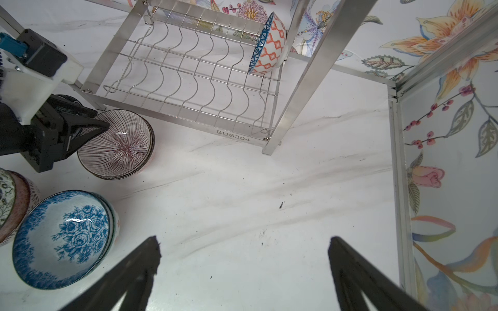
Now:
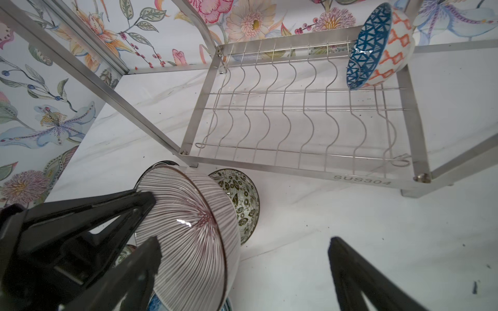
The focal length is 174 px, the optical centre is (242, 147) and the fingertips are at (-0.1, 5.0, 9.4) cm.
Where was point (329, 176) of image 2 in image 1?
[213, 130]
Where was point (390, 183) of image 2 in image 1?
[249, 139]
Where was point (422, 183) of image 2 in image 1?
[265, 141]
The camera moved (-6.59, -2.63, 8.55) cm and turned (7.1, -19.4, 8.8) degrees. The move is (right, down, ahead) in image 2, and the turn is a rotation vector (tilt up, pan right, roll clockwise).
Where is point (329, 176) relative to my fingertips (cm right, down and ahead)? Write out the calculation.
Match in image 1: (213, 130)
Lens distortion: small
Corrected for the turn = (213, 130) rotated by (-7.1, 19.4, -8.8) degrees = (272, 152)
Disparity in x = 272 − 329 = -57 px
Pixels from centre = 272 − 242 = 30 px
Depth = (focal length × move right − pixels from centre × move ahead) / disparity = (174 × (-6.59) − 30 × 8.55) / (-57) = (-1146.66 − 256.5) / (-57) = -1403.16 / (-57) = 24.6 cm
Right of the camera ≈ 12.3 cm
Down from the camera ≈ 3.9 cm
Offset = (right, down, depth) − fingertips = (12.3, 3.9, 24.6) − (-0.1, 5.0, 9.4) = (12.4, -1.1, 15.2) cm
Between the fingers? no
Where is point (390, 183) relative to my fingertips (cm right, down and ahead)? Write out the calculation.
Match in image 1: (249, 139)
Lens distortion: small
Corrected for the turn = (249, 139) rotated by (-7.1, 19.4, -8.8) degrees = (311, 155)
Disparity in x = 311 − 390 = -79 px
Pixels from centre = 311 − 242 = 69 px
Depth = (focal length × move right − pixels from centre × move ahead) / disparity = (174 × (-6.59) − 69 × 8.55) / (-79) = (-1146.66 − 589.95) / (-79) = -1736.61 / (-79) = 22.0 cm
Right of the camera ≈ 18.8 cm
Down from the camera ≈ 4.3 cm
Offset = (right, down, depth) − fingertips = (18.8, 4.3, 22.0) − (-0.1, 5.0, 9.4) = (18.9, -0.7, 12.6) cm
Between the fingers? no
